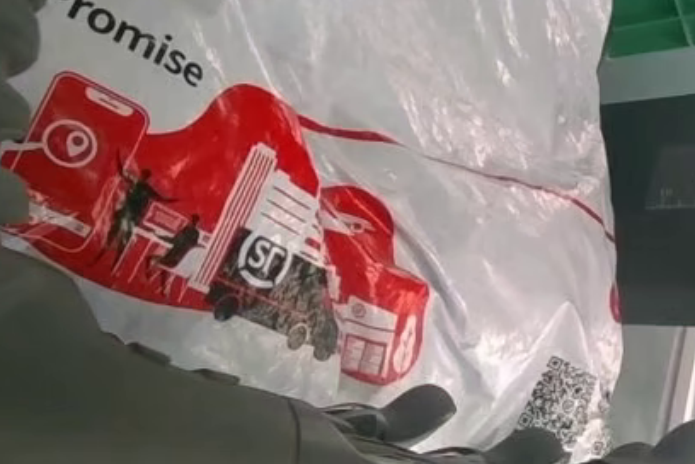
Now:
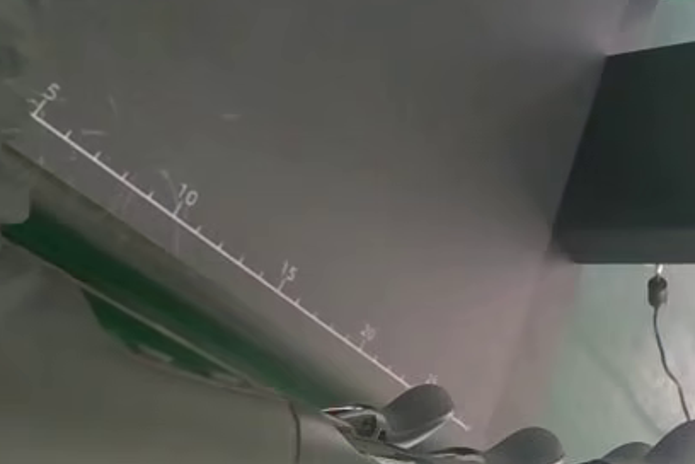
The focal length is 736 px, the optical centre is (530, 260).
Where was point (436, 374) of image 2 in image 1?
hidden
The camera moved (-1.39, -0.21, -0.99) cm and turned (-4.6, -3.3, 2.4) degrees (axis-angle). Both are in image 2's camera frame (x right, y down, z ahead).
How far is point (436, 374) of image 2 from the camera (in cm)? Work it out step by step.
Match in image 1: hidden, so can't triangulate
Depth by eye ≈ 32.9 cm
